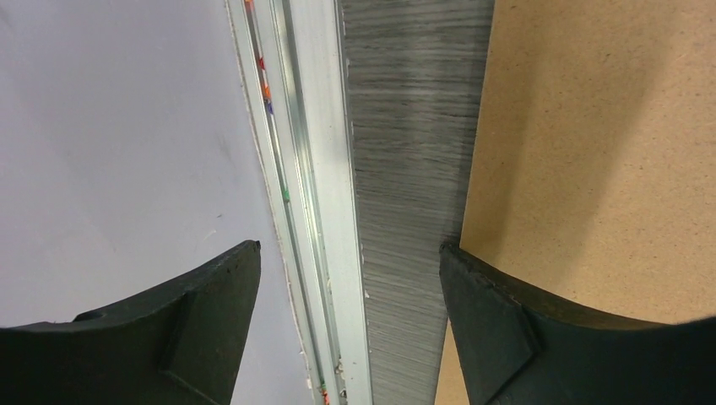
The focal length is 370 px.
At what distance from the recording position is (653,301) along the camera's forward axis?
0.12 metres

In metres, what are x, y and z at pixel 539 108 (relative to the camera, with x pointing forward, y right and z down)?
(0.108, 0.054, -0.029)

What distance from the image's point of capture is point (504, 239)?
13.3 cm

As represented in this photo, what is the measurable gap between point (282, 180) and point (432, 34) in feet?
0.46

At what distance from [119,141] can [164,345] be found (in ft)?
0.38

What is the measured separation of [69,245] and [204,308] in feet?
0.29

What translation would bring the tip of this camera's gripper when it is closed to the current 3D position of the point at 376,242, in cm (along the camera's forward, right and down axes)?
(1.4, 1.1, -0.1)

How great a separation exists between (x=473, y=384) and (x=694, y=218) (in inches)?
3.17

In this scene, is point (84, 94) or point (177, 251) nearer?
point (84, 94)

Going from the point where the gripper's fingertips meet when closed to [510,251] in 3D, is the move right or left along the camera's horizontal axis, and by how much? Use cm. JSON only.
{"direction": "right", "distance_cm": 5.9}

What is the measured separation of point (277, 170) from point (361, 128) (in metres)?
0.10

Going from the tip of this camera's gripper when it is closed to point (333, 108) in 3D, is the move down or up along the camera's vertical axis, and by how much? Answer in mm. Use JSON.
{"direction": "up", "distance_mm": 59}

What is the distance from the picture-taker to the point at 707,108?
0.09m

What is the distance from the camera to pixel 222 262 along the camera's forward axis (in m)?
0.11

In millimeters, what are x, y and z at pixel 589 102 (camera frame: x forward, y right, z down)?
(102, 65, -29)

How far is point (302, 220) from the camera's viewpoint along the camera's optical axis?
0.22 metres

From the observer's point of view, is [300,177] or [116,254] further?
[300,177]

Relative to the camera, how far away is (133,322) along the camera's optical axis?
0.215 ft

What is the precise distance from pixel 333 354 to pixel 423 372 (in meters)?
0.09

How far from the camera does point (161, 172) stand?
17.4 centimetres

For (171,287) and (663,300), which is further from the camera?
(663,300)

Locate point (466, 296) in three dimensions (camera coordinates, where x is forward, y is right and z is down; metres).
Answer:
(0.117, 0.035, 0.029)

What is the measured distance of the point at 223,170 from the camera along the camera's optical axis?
0.687 ft

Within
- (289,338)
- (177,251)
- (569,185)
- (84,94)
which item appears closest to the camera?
(569,185)

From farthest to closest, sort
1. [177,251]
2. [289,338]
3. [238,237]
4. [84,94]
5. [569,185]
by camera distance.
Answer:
1. [289,338]
2. [238,237]
3. [177,251]
4. [84,94]
5. [569,185]

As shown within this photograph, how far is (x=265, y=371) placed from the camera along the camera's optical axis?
11.15 inches

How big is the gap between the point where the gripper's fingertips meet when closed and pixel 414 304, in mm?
47
